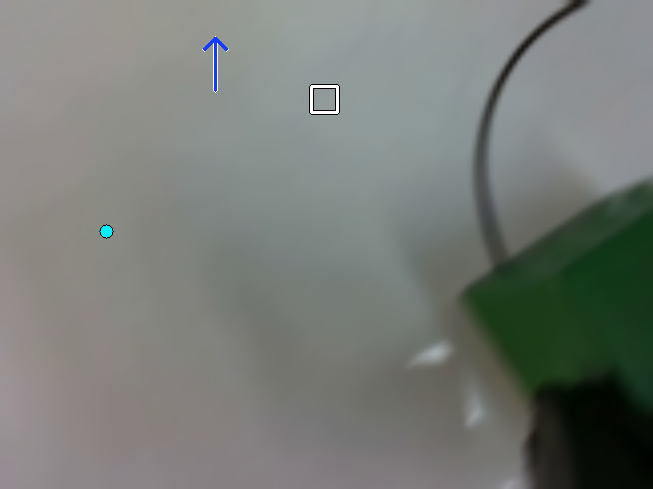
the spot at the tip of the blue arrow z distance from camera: 16.5 cm.
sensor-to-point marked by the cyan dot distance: 15.6 cm.
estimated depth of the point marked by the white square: 16.6 cm.
